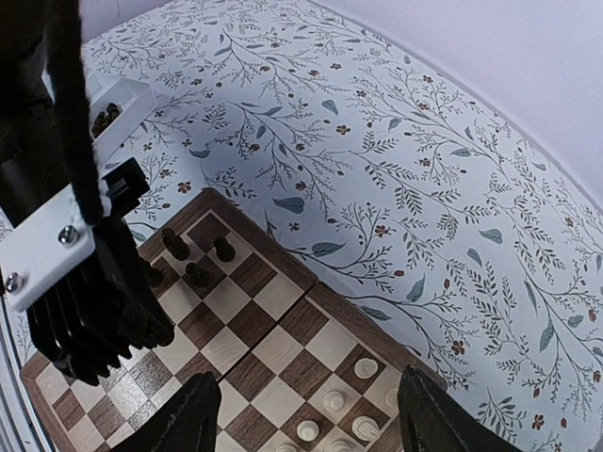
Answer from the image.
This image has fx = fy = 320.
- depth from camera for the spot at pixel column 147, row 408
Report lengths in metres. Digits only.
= 0.208
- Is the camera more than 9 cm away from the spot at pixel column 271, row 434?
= yes
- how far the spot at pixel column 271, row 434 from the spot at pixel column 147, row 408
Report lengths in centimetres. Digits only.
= 10.2
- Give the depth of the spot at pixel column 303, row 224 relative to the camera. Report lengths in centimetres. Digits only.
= 31.8
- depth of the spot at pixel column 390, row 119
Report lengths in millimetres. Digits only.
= 394
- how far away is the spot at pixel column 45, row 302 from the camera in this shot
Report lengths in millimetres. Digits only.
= 72
